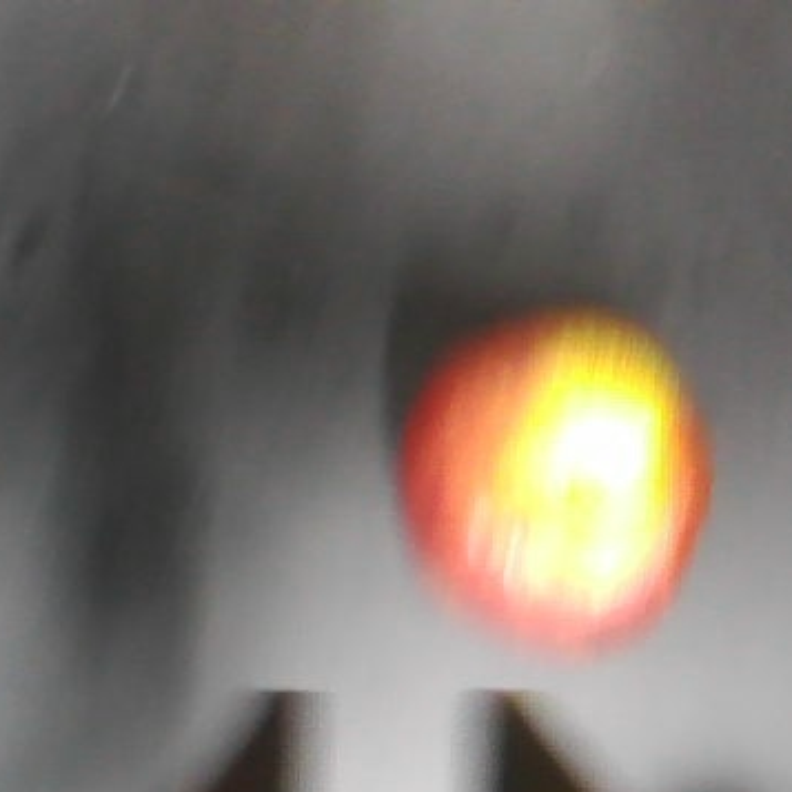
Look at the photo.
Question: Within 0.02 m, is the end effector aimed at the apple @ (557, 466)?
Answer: No

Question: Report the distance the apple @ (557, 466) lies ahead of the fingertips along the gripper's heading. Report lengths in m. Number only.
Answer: 0.133

